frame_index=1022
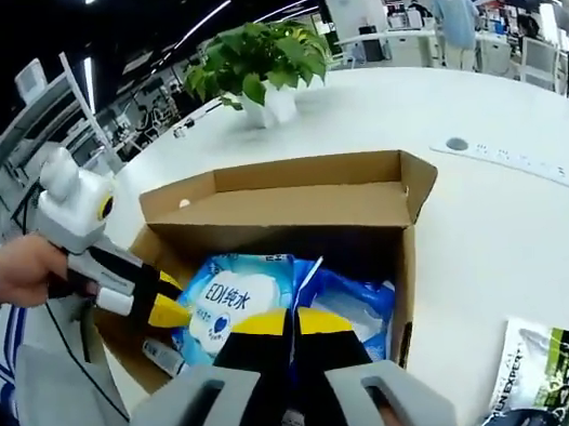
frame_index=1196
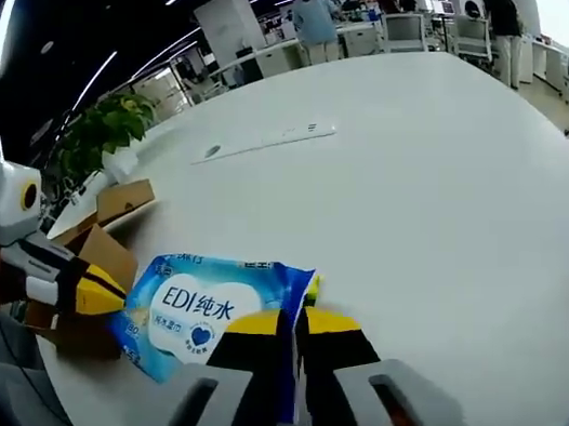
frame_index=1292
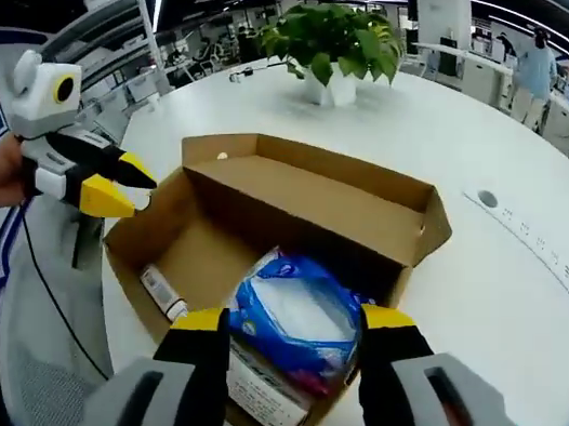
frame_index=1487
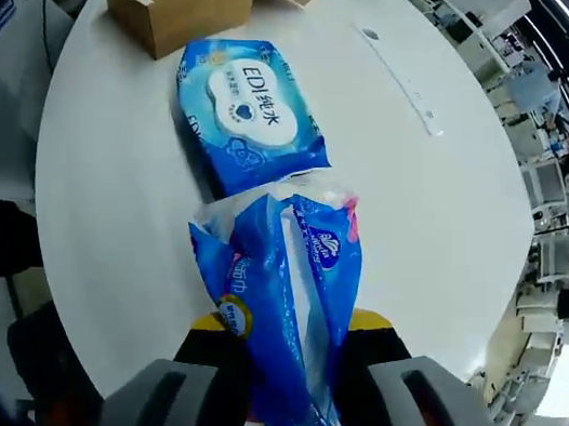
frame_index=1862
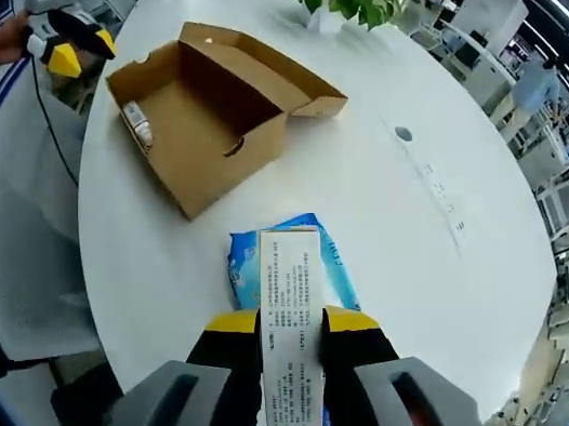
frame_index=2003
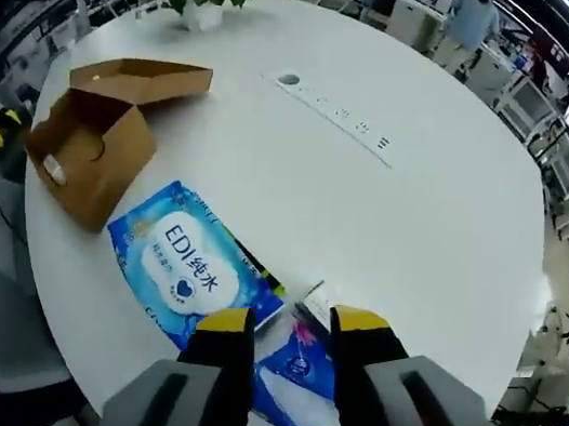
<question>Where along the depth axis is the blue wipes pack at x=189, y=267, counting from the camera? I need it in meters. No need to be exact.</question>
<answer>Roughly 0.19 m.</answer>
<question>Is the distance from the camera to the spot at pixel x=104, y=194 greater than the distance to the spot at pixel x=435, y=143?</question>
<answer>No.</answer>
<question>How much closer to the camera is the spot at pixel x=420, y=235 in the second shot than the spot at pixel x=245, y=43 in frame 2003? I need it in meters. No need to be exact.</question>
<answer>0.28 m.</answer>
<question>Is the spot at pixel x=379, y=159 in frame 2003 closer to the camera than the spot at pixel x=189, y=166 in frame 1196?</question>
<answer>Yes.</answer>
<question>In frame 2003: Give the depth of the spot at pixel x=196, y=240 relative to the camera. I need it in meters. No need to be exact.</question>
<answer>Roughly 0.21 m.</answer>
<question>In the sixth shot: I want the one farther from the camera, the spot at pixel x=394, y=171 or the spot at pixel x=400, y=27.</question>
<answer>The spot at pixel x=400, y=27.</answer>
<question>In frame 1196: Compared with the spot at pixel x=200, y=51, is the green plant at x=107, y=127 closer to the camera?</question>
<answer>Yes.</answer>
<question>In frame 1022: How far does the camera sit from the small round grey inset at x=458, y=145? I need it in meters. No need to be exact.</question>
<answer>Roughly 0.27 m.</answer>
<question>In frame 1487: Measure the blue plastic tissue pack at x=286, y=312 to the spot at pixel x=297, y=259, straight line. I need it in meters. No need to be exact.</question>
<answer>Roughly 0.02 m.</answer>
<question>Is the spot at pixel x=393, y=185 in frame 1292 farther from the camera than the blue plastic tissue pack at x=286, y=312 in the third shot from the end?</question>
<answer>Yes.</answer>
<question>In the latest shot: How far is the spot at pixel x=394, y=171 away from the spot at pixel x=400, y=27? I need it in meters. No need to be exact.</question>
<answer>Roughly 2.86 m.</answer>
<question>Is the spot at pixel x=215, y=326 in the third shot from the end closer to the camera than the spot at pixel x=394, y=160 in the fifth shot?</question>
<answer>Yes.</answer>
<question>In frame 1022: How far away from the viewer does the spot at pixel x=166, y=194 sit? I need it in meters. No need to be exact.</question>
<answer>Roughly 0.29 m.</answer>
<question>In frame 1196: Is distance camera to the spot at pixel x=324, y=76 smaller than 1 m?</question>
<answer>Yes.</answer>
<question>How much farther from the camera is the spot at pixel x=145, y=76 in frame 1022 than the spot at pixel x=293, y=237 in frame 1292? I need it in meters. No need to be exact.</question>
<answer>4.05 m.</answer>
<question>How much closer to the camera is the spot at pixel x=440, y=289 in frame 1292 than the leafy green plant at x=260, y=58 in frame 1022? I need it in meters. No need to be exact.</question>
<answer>0.22 m.</answer>
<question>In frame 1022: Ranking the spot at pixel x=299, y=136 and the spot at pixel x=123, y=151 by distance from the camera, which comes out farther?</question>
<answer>The spot at pixel x=123, y=151.</answer>
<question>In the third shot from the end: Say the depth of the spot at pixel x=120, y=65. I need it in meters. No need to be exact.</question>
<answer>Roughly 0.20 m.</answer>
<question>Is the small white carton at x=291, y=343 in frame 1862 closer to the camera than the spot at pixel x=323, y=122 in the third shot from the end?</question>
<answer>Yes.</answer>
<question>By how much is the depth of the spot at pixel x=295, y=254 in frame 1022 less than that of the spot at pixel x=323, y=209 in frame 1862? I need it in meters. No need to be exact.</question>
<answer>0.12 m.</answer>
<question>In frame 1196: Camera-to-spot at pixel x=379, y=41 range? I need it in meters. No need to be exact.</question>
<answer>Roughly 1.85 m.</answer>
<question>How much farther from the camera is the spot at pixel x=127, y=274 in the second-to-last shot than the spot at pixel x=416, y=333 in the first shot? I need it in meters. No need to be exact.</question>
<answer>0.09 m.</answer>
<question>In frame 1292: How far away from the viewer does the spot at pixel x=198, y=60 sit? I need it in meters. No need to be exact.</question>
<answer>Roughly 4.22 m.</answer>
